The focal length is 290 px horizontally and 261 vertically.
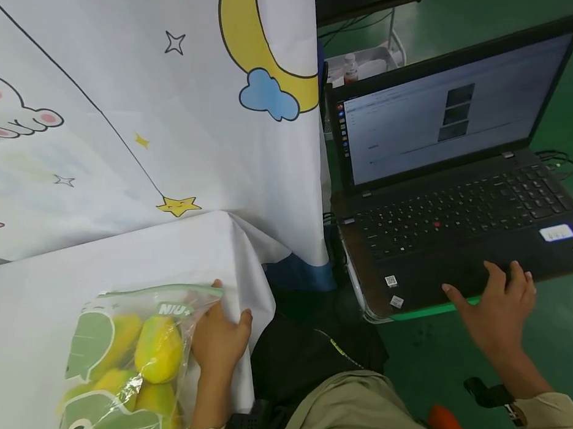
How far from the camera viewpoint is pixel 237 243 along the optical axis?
0.583 meters

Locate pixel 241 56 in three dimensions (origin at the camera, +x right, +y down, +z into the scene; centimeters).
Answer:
(-5.4, -21.2, 34.6)

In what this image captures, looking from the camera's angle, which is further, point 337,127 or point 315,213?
point 315,213

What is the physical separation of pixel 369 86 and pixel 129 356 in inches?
21.39

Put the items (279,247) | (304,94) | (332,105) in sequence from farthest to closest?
(279,247), (332,105), (304,94)

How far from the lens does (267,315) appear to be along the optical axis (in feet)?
1.822

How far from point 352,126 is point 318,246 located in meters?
0.300

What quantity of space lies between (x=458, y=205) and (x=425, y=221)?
0.229 feet

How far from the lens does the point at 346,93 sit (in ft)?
1.369

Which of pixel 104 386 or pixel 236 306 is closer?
pixel 104 386

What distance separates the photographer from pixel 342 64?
1170 mm

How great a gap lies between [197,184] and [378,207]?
346mm

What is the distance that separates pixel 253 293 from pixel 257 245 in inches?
5.81

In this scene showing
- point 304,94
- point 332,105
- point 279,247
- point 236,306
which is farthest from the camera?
point 279,247

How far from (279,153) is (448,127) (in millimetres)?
300

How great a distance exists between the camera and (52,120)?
41.6 centimetres

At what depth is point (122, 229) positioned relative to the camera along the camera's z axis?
653 mm

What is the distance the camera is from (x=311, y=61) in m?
0.311

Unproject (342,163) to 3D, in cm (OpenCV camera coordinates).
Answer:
(10.1, -10.3, 52.5)

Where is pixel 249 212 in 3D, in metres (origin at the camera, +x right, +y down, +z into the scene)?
(-0.087, -0.005, 0.671)

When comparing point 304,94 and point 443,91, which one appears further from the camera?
point 443,91

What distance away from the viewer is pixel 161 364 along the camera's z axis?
1.335 ft

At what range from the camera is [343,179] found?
1.840 feet
